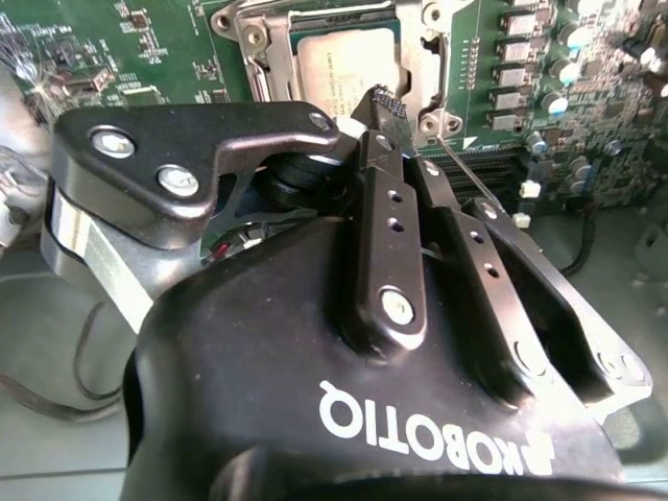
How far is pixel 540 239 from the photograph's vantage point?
0.740ft

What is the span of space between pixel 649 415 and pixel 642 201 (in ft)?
0.417

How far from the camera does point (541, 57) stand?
0.174 meters

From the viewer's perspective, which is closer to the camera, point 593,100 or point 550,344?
point 550,344

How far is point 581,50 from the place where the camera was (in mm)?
172

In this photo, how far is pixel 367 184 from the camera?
0.089m

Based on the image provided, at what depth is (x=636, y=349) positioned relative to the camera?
176 millimetres

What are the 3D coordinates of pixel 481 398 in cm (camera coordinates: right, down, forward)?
(2.3, 2.3, 6.5)

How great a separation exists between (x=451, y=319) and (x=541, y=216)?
0.192 metres

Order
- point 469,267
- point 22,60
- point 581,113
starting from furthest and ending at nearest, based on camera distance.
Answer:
point 581,113
point 22,60
point 469,267

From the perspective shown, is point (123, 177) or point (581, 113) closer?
point (123, 177)

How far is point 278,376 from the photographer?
0.053m

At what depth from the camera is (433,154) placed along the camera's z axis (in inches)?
8.08

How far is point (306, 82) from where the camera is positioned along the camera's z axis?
171mm

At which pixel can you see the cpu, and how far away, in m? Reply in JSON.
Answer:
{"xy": [336, 62], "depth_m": 0.165}

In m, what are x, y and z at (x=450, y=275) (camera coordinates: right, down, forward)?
(0.024, 0.005, 0.084)

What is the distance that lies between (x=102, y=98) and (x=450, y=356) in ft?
0.612

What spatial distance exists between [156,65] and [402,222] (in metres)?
0.146
